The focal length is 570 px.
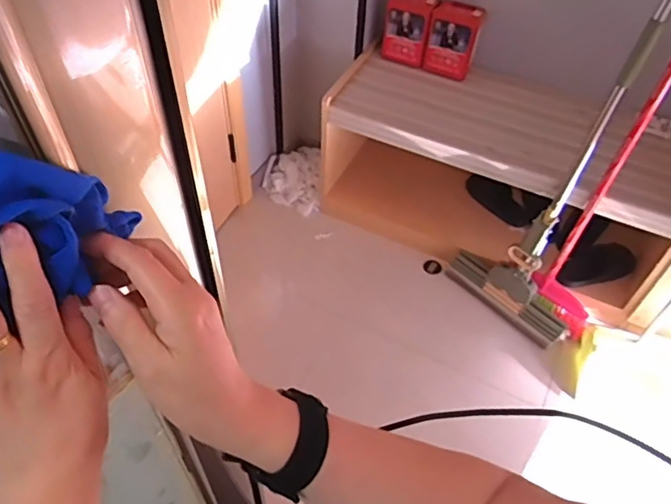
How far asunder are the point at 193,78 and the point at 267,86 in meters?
0.34

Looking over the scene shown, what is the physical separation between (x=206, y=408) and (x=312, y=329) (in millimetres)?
1378

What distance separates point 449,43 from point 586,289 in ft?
2.75

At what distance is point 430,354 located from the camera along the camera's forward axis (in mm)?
1580

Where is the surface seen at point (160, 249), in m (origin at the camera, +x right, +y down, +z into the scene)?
(-0.105, -0.002, 0.337)

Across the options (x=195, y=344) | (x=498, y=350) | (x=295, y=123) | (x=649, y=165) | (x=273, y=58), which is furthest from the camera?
(x=295, y=123)

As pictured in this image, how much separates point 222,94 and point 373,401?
99.4 centimetres

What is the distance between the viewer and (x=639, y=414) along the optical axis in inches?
61.44

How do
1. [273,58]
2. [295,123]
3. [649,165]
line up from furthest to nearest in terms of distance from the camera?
[295,123] → [273,58] → [649,165]

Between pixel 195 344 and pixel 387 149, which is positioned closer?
pixel 195 344

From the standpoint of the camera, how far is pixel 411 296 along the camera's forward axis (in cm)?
171.4

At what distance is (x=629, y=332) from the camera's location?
1.58 meters

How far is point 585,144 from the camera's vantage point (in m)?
1.44

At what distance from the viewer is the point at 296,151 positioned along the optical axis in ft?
6.82

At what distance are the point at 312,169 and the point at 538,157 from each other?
0.83m

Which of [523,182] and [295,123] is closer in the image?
[523,182]

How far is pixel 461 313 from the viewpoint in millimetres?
1691

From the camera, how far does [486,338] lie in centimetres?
162.3

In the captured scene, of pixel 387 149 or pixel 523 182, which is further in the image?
pixel 387 149

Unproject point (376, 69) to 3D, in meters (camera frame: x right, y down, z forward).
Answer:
(0.123, -0.554, 1.740)

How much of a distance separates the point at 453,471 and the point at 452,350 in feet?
3.99

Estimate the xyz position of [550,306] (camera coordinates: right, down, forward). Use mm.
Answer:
(594, 151, 1604)

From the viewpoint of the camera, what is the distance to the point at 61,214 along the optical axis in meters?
0.29
